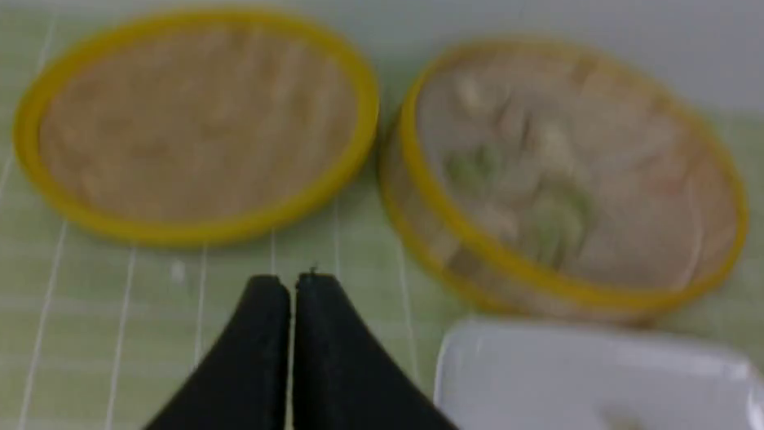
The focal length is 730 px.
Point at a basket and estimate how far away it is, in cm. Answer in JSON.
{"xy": [640, 228], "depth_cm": 54.6}
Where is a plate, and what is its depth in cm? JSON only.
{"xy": [532, 375], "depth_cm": 47.7}
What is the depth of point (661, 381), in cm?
49.1
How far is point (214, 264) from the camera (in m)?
0.494
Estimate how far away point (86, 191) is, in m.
0.477
